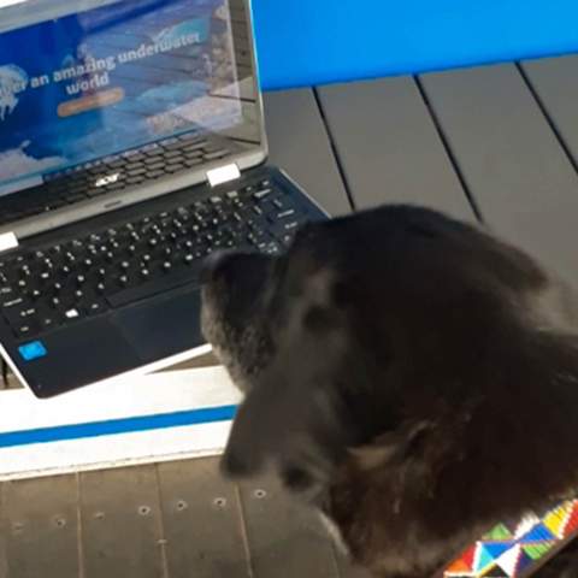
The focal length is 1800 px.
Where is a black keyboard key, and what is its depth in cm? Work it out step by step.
Location: (157, 285)
Opposite edges: (108, 302), (200, 270)
Span in the image = √((200 - 108)² + (302 - 270)²) = 97 px
Physical span ≈ 7.3 cm
Distance = focal length × physical span / span in the image = 1800 × 7.3 / 97 = 135.5 cm
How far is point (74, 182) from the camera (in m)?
1.401
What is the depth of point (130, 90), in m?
1.393
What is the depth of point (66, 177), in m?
1.397
